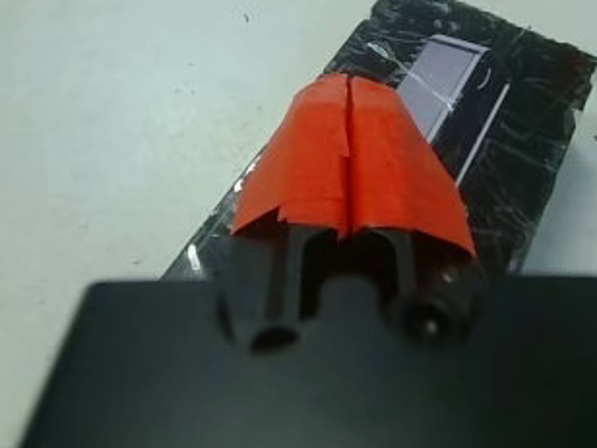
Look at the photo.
### Range to the spot at (92,109)? No need to be exact. Spell it out.
thirteen centimetres

### Range to the spot at (62,90)? No need to be exact. Spell it out.
thirteen centimetres

### Range to the spot at (138,47)? No need to be exact. Spell it out.
fourteen centimetres

